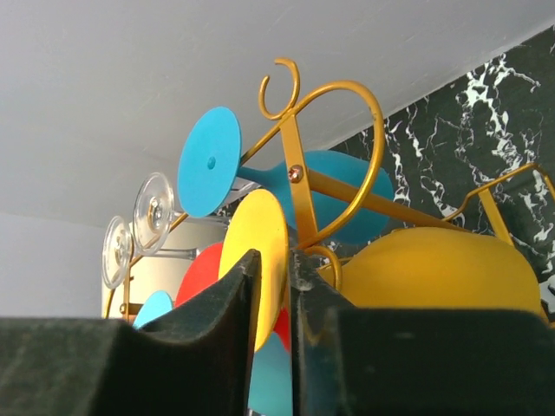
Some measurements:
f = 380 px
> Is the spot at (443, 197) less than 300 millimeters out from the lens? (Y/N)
N.
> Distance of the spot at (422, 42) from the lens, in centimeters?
44.4 centimeters.
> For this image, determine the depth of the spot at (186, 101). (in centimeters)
54.2 centimeters.
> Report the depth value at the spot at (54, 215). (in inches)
35.4 inches.
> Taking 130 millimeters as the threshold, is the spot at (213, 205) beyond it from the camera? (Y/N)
Y.
